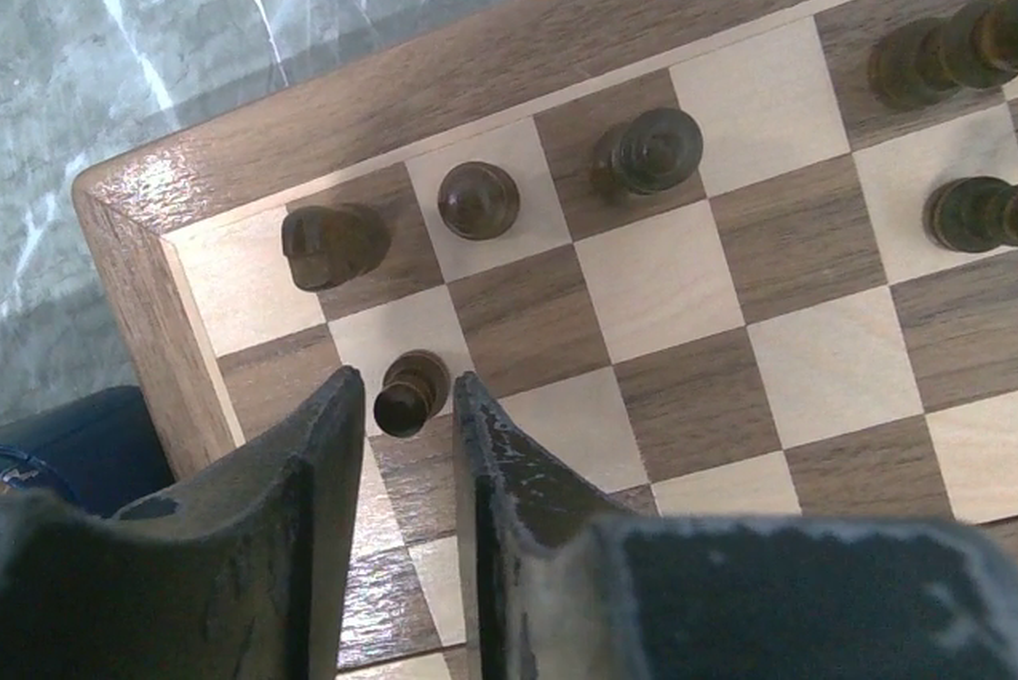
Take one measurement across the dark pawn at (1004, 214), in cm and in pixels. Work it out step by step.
Real span ≈ 1.2 cm
Edges: (1004, 181), (1004, 245)
Span in pixels = 245 - 181 = 64 px
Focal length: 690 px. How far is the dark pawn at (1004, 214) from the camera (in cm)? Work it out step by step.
Distance from the camera = focal length × real span / span in pixels = 690 × 1.2 / 64 = 12.9 cm
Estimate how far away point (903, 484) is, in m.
0.153
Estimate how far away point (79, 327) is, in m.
0.205
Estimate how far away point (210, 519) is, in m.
0.072
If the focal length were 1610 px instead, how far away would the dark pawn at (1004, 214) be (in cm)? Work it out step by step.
Distance from the camera = focal length × real span / span in pixels = 1610 × 1.2 / 64 = 30.2 cm
